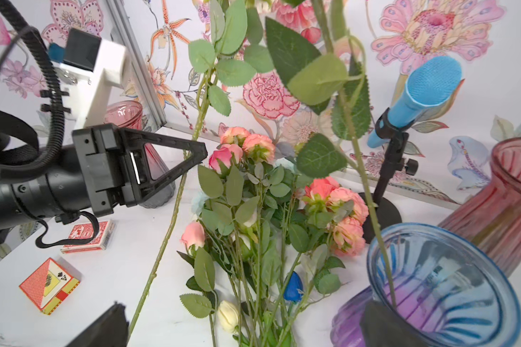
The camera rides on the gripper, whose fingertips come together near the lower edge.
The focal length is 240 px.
<question>tell me up or down in the wrist image to point at the blue-and-purple vase at (344, 336)</question>
<answer>Down, in the camera frame.</answer>
<question>I need the distance between the fingertips and the blue bud at (293, 286). Give it in centimeters.</question>
<answer>My estimate: 31 centimetres.</answer>
<question>Say whether the blue microphone at (427, 88) is less than 20 centimetres from the pincer tips. (Y/N)</question>
<answer>N</answer>
<question>Can you confirm the white bud at (227, 315) lies to the right of the end effector? (Y/N)</question>
<answer>N</answer>
<question>For this image, determine the depth of the blue-and-purple vase at (344, 336). Give it in centimeters.</question>
<answer>It's about 30 centimetres away.</answer>
<question>Check whether the blue-and-purple vase at (344, 336) lies right of the TCP. (Y/N)</question>
<answer>Y</answer>
